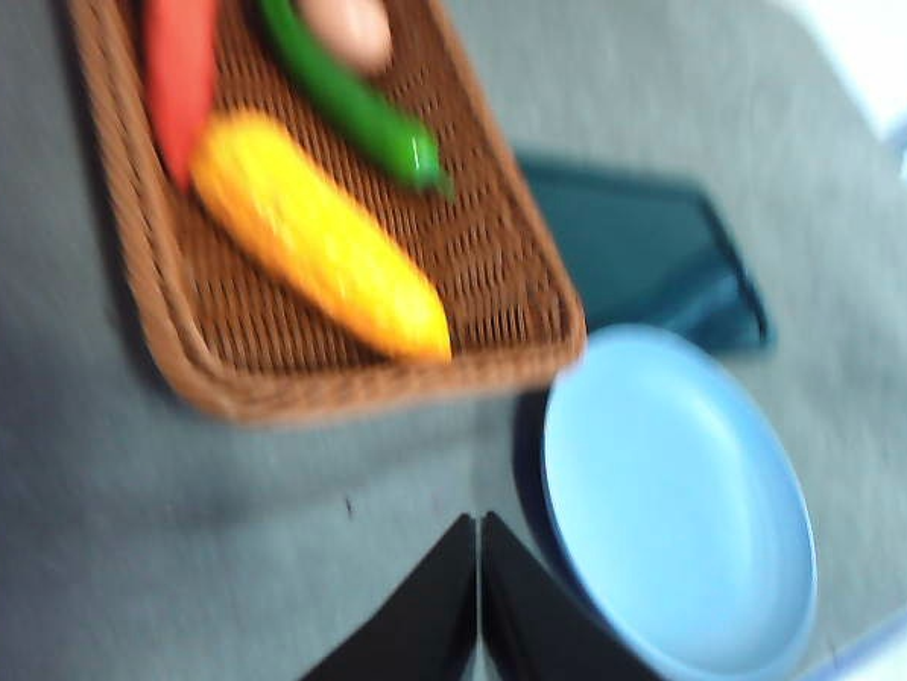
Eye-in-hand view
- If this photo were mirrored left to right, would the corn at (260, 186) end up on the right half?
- yes
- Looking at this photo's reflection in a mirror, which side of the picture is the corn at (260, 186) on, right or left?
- right
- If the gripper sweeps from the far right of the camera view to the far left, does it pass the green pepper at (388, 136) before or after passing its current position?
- after
